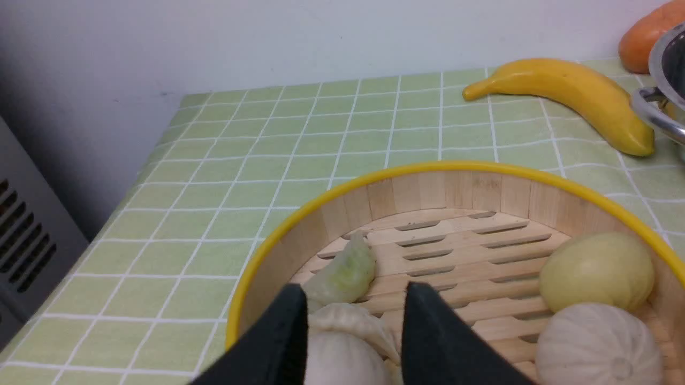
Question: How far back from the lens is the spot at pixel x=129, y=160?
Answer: 0.741 m

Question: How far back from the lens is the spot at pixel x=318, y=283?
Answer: 0.314 m

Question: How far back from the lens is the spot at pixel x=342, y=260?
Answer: 0.323 m

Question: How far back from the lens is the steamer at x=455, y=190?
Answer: 0.375 m

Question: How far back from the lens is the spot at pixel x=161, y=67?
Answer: 0.623 m

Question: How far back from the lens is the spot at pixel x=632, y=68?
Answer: 0.501 m

